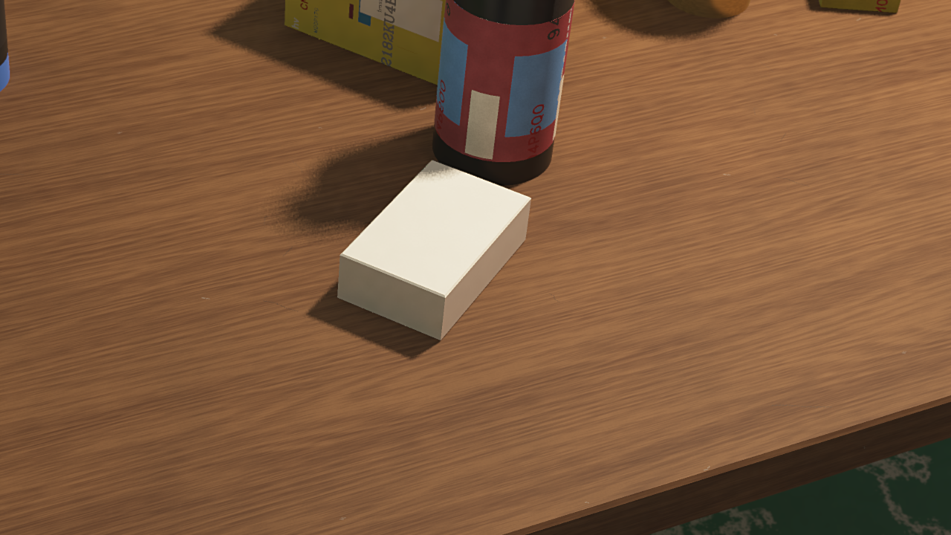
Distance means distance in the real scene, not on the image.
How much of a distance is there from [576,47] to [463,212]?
0.210m

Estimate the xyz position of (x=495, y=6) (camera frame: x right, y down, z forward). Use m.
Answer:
(0.010, -0.124, 0.890)

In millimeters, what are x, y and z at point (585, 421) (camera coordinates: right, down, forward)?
(49, 68, 826)

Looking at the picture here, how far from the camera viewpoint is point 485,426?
81.8cm

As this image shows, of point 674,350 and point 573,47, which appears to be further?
point 573,47

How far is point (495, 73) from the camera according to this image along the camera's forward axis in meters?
0.913

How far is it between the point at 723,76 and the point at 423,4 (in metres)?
0.181

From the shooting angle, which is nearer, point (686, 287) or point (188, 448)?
point (188, 448)

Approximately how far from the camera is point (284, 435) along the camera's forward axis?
80.2 centimetres

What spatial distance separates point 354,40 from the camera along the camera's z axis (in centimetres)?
103.3

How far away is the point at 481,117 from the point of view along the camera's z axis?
93.0 centimetres

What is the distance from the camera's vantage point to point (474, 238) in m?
0.876

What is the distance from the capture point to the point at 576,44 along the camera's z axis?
3.501ft

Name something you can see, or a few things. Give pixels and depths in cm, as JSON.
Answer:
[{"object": "box", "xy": [433, 249], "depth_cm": 86.7}]

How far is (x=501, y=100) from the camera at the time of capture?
922 mm

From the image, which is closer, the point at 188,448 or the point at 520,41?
the point at 188,448

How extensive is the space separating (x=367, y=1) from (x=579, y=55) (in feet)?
0.421

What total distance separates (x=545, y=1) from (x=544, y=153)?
0.316 feet
